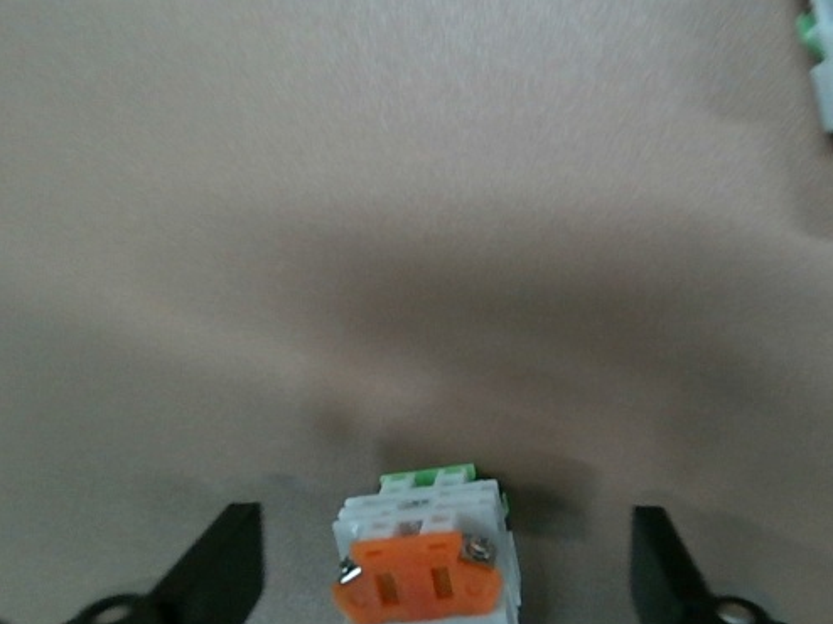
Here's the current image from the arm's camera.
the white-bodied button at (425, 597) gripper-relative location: left 0.3 cm / down 0.3 cm / back 2.8 cm
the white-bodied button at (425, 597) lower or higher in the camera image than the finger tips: lower
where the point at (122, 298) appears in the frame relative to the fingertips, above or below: above
